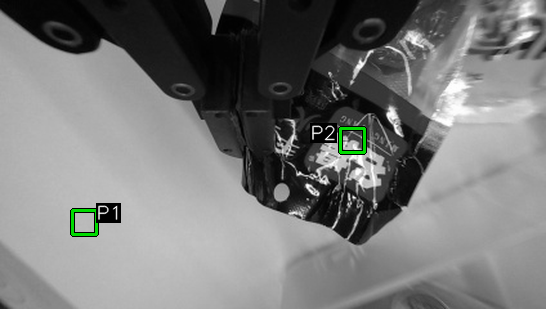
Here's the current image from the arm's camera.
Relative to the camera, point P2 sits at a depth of eleven centimetres.
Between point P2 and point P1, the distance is eighteen centimetres.
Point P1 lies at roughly eighteen centimetres from the camera.
